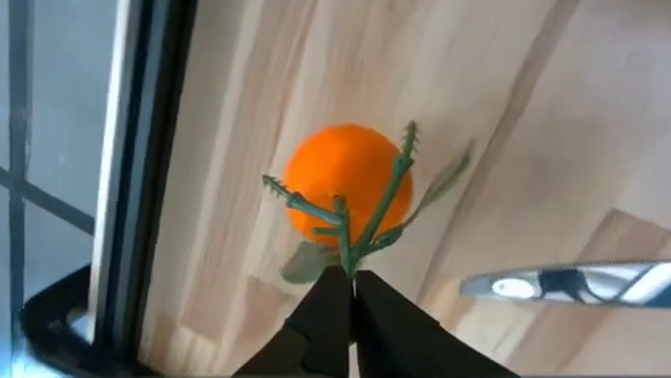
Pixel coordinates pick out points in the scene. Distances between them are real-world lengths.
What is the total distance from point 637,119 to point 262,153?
5.66 inches

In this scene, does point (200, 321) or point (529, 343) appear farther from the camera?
point (200, 321)

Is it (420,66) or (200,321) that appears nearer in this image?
(420,66)

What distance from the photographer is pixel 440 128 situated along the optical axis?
174mm

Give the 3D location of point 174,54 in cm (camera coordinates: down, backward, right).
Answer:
(-5.9, -19.2, -7.1)

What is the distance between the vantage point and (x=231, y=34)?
18.9 cm

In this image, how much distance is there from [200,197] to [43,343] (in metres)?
0.135

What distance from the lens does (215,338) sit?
244 millimetres

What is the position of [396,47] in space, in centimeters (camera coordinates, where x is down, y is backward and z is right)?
(-5.3, -17.1, 2.3)

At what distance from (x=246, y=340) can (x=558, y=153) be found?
17.9 centimetres

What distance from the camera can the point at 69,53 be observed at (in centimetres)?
121.8

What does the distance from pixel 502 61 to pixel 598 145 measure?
0.045 metres

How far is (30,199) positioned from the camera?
144.7 centimetres

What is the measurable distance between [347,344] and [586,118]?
0.134 metres

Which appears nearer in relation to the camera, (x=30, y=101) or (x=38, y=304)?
(x=38, y=304)

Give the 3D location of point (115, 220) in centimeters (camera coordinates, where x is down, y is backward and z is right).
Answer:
(1.6, -21.8, -11.4)

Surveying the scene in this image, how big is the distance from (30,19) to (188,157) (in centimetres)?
138.8

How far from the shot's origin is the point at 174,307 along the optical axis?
246 millimetres

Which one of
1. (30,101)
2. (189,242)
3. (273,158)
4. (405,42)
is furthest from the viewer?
(30,101)

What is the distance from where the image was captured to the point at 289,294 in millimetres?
219

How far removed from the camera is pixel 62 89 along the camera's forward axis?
1266 mm

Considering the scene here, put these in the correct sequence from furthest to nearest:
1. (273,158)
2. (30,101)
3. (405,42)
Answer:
(30,101) → (273,158) → (405,42)

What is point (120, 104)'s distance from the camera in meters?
0.196
